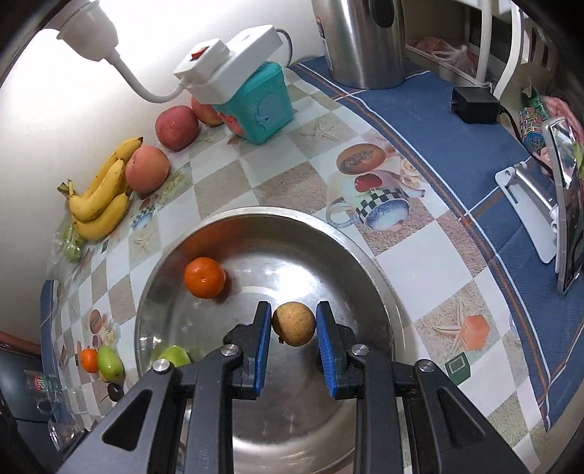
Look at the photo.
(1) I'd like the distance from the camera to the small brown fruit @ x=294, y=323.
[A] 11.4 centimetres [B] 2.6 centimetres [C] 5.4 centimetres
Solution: A
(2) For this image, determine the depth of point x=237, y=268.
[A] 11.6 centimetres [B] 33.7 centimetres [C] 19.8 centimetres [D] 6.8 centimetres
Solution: C
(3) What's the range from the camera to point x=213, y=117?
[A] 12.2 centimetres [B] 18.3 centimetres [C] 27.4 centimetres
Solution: C
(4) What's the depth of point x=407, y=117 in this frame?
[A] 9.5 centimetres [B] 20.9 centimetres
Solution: B
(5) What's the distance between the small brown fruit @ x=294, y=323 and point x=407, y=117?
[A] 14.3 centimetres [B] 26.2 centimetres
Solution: B
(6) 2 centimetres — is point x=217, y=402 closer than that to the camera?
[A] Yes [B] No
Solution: B
